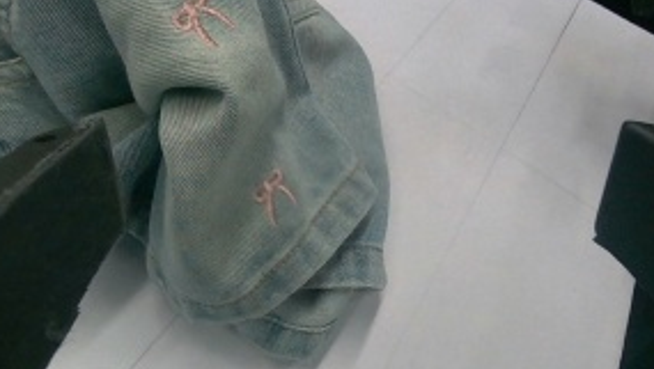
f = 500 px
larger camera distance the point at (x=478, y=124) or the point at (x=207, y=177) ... The point at (x=478, y=124)
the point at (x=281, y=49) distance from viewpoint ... 7 inches
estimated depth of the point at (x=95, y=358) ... 8 inches
